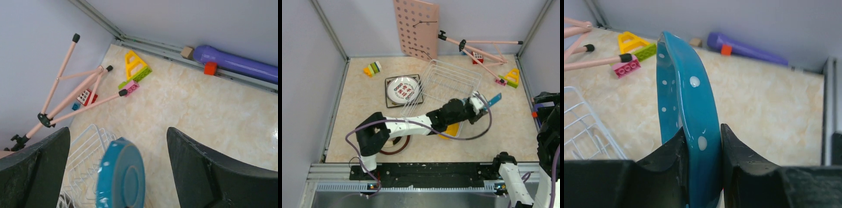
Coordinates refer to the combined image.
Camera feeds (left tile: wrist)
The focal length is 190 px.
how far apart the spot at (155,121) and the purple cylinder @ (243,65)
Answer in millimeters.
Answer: 271 millimeters
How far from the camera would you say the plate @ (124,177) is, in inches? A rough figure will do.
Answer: 13 inches
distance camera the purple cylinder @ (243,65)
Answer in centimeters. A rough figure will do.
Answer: 48 centimeters
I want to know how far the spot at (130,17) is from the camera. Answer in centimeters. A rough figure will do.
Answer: 61 centimeters
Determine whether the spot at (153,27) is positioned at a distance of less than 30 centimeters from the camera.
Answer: no
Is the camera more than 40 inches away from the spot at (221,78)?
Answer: no
